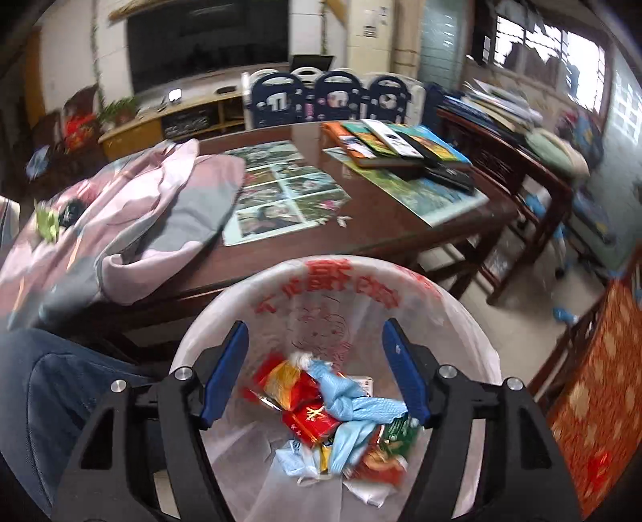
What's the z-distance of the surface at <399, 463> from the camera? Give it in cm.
Approx. 17.5 centimetres.
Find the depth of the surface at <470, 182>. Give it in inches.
Approx. 15.2 inches.
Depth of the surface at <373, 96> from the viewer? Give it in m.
Approx. 1.360 metres.
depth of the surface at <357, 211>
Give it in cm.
Approx. 32.8 centimetres.
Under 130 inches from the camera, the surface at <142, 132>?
Yes.
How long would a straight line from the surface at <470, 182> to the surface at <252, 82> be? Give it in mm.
Approx. 1435 millimetres.
